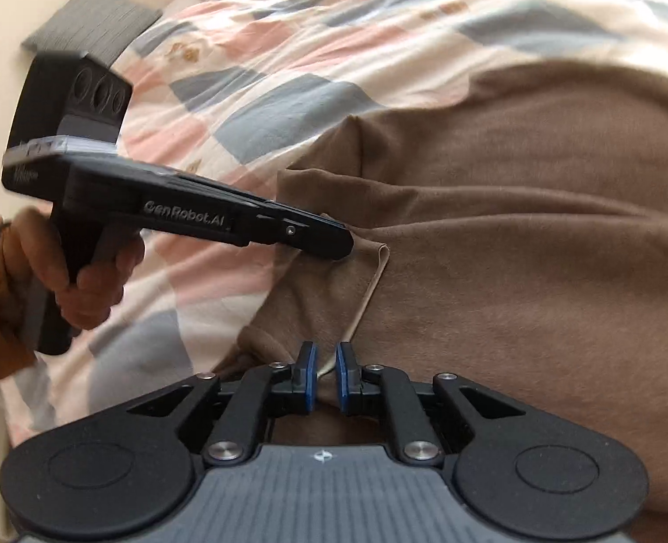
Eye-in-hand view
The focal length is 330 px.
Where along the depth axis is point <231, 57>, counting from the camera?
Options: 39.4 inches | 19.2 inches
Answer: 19.2 inches
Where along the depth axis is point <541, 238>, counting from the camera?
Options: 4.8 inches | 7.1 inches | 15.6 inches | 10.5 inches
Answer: 4.8 inches
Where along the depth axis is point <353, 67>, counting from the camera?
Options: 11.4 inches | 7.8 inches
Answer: 11.4 inches
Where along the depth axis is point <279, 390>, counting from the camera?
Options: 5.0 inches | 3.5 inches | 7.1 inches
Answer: 3.5 inches
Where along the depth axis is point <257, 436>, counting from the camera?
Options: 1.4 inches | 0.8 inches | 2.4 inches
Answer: 2.4 inches
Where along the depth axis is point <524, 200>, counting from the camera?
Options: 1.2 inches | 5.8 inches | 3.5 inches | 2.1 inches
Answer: 5.8 inches
